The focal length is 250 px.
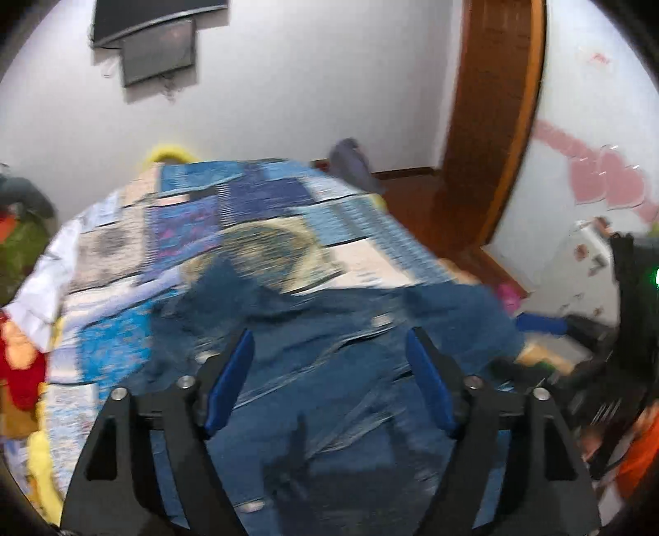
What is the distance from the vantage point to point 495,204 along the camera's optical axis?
1.07 m

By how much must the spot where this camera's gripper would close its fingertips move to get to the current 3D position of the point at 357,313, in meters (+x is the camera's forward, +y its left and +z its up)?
(0.211, -0.039, -0.030)

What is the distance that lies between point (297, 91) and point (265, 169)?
957 millimetres

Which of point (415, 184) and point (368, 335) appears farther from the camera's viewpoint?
point (415, 184)

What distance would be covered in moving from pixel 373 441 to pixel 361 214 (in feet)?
1.43

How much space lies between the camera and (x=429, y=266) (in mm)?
423

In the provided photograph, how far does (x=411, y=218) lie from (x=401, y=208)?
0.12 meters

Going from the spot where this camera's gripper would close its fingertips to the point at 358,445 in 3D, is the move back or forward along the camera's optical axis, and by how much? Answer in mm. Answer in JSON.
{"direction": "forward", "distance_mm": 82}

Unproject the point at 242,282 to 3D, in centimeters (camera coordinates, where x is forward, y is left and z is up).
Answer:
(32.7, 11.7, -2.3)

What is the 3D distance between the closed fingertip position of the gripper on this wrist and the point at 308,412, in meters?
0.17

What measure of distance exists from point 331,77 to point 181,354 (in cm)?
163.4

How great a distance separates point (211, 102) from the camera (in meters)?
1.06

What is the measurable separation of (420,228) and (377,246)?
3.940 ft

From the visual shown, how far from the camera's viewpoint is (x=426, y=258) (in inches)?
17.58

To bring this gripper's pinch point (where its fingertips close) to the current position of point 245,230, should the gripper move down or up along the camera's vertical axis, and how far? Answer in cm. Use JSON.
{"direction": "up", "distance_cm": 9.8}

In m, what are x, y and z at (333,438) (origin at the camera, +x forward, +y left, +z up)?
(0.218, -0.004, -0.178)

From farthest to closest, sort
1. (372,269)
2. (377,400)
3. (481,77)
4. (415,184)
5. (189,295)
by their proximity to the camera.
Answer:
(415,184), (481,77), (372,269), (189,295), (377,400)

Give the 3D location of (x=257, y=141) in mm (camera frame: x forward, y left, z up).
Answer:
(1357, 434, 748)

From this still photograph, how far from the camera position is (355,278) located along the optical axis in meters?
0.39

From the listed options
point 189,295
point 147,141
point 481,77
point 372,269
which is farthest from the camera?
point 481,77

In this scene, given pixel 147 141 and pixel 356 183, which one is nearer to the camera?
pixel 147 141

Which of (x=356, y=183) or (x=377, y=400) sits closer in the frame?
(x=377, y=400)

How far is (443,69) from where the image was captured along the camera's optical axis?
1.49 meters

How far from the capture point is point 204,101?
1.04m

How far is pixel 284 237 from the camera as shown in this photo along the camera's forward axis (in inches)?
17.40

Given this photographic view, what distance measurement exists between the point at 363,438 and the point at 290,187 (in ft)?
1.81

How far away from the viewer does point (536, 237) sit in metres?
0.91
